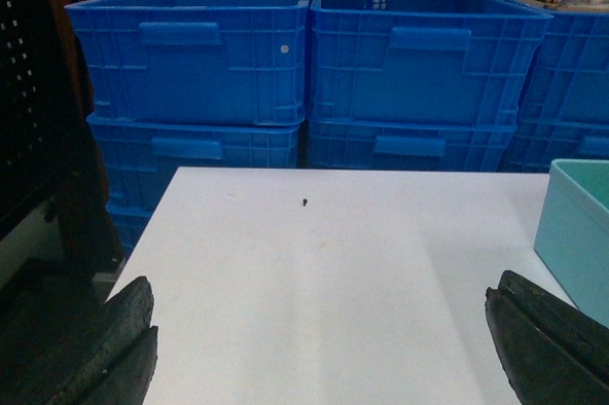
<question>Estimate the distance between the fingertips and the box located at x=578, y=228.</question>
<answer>36.2 cm</answer>
